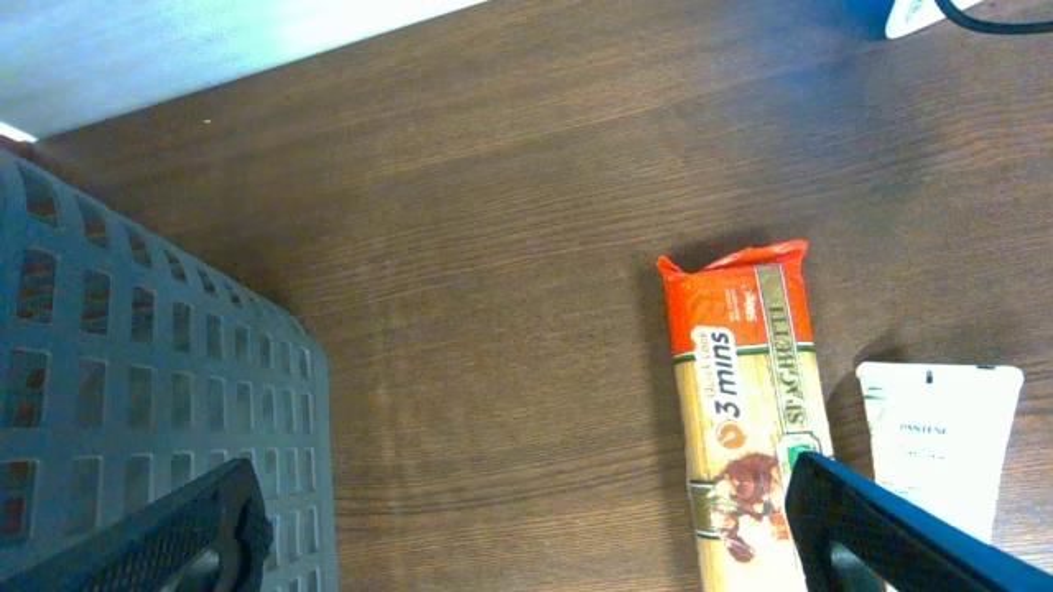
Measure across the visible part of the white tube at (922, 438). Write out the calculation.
True size ~ 7.0 cm
Edge pixels: (871, 428), (1003, 455)
Size in the image = sqrt((1003 - 871)**2 + (455 - 428)**2) = 135 px
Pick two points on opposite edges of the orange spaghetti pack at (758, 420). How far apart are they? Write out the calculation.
True size ~ 8.1 cm
Edge pixels: (684, 430), (825, 412)
Size in the image = sqrt((825 - 684)**2 + (430 - 412)**2) = 142 px
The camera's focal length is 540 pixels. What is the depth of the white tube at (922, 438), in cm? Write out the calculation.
Depth = focal length * true size / size in the image = 540 * 7.0 / 135 = 28.0 cm
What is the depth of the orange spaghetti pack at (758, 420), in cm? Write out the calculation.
Depth = focal length * true size / size in the image = 540 * 8.1 / 142 = 30.8 cm
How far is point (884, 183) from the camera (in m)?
0.365
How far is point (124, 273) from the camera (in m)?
0.215
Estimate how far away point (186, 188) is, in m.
0.489
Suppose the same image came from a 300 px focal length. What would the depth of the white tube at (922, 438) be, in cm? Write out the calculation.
Depth = focal length * true size / size in the image = 300 * 7.0 / 135 = 15.6 cm
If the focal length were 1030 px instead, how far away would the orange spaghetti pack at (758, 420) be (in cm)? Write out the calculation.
Depth = focal length * true size / size in the image = 1030 * 8.1 / 142 = 58.8 cm
